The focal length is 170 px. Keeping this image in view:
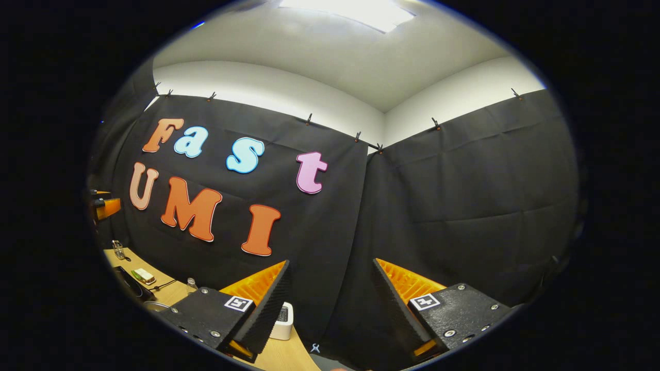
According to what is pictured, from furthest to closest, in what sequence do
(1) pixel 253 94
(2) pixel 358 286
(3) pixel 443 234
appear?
(1) pixel 253 94, (2) pixel 358 286, (3) pixel 443 234

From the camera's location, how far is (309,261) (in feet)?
2.427

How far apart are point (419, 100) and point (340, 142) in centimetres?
145.2

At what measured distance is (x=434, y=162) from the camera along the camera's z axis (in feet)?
1.993

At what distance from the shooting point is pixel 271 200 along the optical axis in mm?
738

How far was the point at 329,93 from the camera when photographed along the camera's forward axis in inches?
79.72

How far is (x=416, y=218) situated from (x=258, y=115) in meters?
1.044

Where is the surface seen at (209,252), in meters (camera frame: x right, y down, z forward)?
(-0.577, 0.344, 0.564)

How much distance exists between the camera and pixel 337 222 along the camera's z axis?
82.9cm

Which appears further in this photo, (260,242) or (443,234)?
(260,242)

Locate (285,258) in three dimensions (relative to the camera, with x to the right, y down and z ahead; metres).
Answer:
(-0.218, 0.383, 0.714)

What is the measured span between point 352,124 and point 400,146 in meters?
1.412

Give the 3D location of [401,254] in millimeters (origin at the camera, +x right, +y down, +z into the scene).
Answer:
(293, 307, 581)

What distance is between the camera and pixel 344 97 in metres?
2.094

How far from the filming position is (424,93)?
1438 millimetres

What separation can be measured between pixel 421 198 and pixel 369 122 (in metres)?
1.961

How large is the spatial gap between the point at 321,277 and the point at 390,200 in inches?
22.47

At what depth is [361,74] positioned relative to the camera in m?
1.655

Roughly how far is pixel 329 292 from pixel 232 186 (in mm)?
791

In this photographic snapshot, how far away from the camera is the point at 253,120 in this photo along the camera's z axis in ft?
2.655

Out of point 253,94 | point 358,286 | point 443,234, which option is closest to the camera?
point 443,234

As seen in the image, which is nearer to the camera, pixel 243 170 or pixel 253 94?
pixel 243 170
